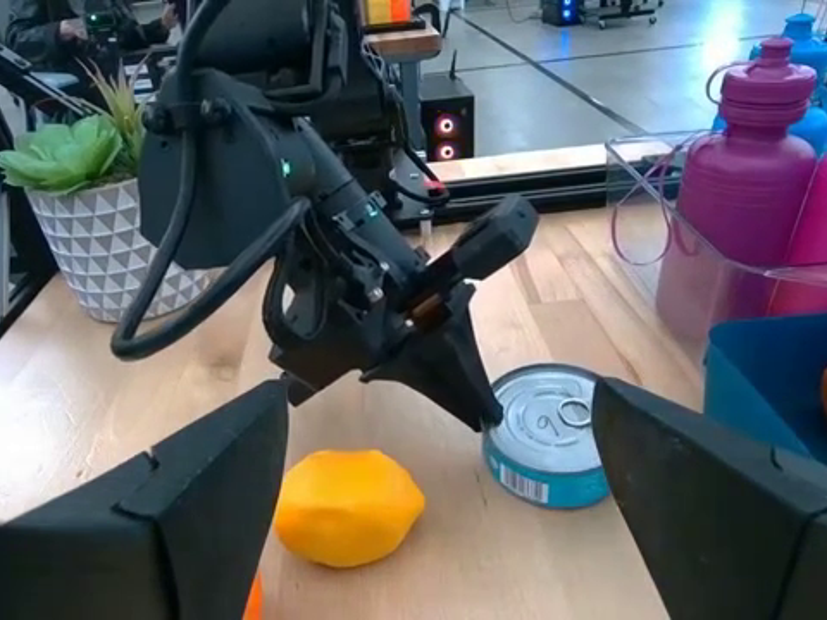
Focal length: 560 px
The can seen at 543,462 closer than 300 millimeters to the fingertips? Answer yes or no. yes
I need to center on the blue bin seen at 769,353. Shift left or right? right
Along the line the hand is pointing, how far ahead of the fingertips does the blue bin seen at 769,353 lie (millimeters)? 205
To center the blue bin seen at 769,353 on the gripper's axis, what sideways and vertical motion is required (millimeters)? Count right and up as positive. [213, -88]
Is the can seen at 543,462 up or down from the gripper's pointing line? down
